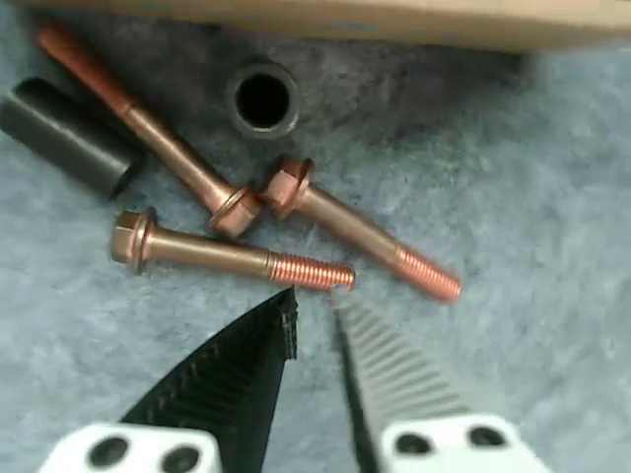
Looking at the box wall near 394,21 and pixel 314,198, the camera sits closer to the box wall near 394,21.
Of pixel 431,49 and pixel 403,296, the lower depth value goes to pixel 431,49.
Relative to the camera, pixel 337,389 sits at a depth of 163 mm.
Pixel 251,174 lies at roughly 139 mm from the camera.
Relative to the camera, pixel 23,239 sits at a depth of 139 mm.
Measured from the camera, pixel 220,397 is 90 mm away.
